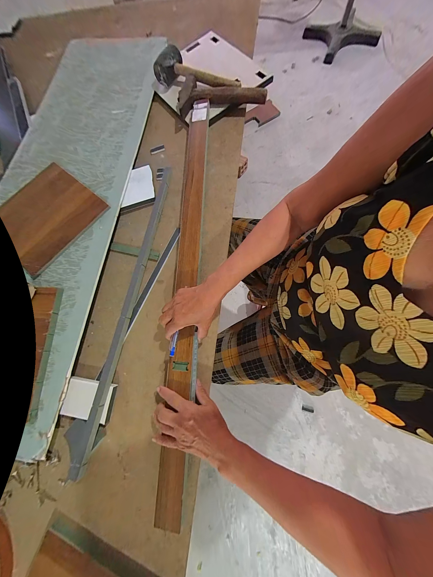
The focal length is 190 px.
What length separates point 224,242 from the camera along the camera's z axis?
1.566 ft

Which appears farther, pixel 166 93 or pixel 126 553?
pixel 166 93

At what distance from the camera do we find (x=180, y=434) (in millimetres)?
330

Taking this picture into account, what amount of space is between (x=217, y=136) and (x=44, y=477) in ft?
2.930

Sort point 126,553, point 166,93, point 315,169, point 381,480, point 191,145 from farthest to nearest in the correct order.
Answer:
point 315,169
point 381,480
point 166,93
point 191,145
point 126,553

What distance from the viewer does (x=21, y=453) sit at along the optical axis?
0.359 meters

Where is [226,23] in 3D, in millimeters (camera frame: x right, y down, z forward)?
(34, -861, 632)

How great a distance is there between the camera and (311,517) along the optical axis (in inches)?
9.10

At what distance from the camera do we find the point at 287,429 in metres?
0.837

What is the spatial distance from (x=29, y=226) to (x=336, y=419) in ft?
4.072

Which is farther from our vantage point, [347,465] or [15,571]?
[347,465]

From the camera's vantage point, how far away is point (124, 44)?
2.090 ft

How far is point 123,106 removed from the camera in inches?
22.21

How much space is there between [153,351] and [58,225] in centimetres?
39.0

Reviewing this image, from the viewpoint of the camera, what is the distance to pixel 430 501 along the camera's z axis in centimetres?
69.8

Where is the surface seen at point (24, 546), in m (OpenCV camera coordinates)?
(-0.353, 0.474, 0.358)

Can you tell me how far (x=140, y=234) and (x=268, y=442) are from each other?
0.947 meters

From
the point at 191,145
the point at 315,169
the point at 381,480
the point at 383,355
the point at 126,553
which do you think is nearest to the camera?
the point at 383,355

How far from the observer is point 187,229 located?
457 mm

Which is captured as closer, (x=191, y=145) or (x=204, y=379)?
(x=204, y=379)

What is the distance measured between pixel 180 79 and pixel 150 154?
0.256 meters

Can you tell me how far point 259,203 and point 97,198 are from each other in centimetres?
88.0

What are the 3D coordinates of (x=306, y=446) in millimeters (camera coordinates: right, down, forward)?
(375, 653, 808)
